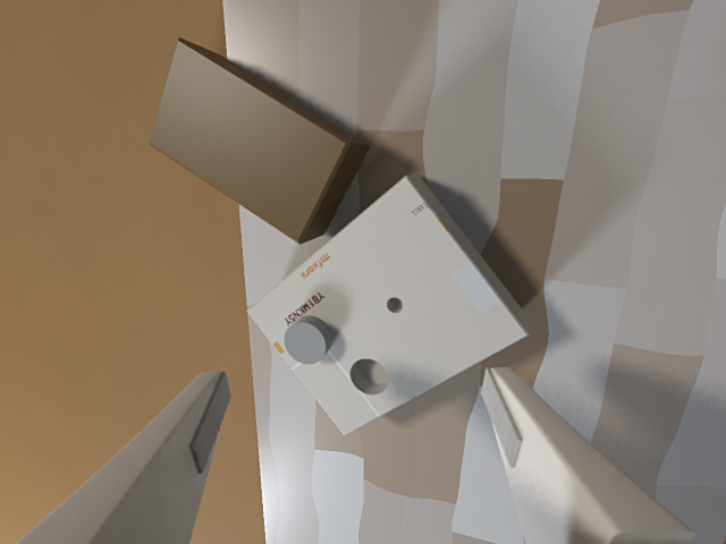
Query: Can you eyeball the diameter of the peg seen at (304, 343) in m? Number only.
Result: 0.017
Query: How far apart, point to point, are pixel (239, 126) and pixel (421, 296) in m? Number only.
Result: 0.084
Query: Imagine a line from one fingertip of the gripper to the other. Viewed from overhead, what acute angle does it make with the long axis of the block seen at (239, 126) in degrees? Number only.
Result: 30
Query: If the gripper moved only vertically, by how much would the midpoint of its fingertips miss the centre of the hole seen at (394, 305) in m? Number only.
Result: 0.011
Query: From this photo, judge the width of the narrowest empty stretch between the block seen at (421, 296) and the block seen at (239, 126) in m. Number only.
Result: 0.006
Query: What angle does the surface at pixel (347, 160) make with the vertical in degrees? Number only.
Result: 1
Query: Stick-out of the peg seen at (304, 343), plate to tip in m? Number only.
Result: 0.007
